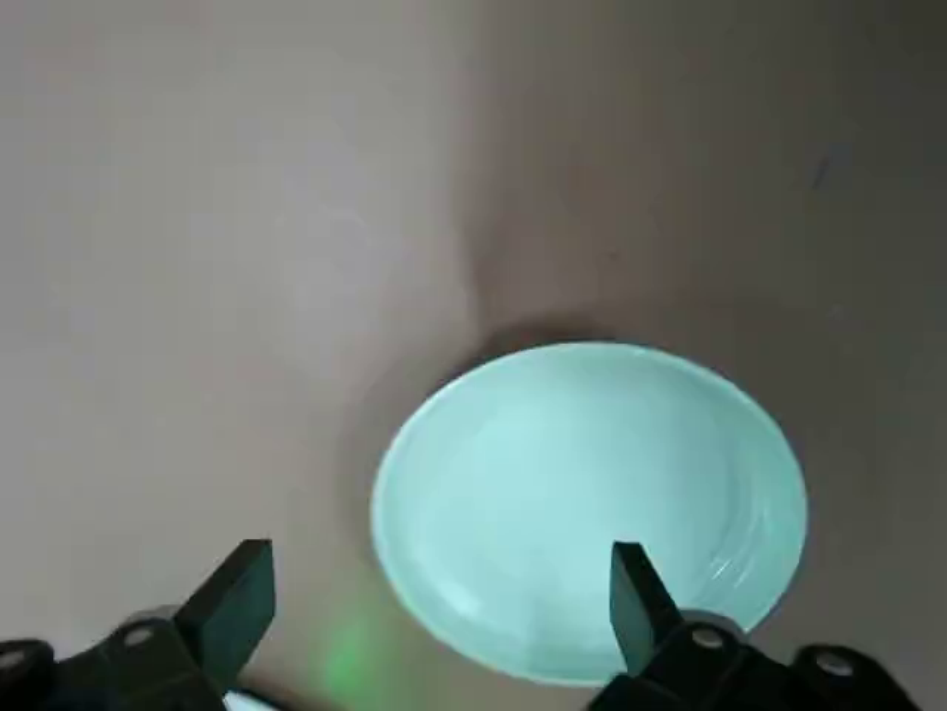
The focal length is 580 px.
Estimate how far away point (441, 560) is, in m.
0.311
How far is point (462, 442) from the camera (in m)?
0.277
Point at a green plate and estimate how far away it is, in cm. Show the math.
Location: (592, 505)
Edge pixels: (388, 580), (783, 437)
Size in pixels = √((783 − 388)² + (580 − 437)²) = 420 px
True size ≈ 20.2 cm
Distance = focal length × true size ÷ size in pixels = 580 × 20.2 ÷ 420 = 27.9 cm
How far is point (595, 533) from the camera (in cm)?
29.7
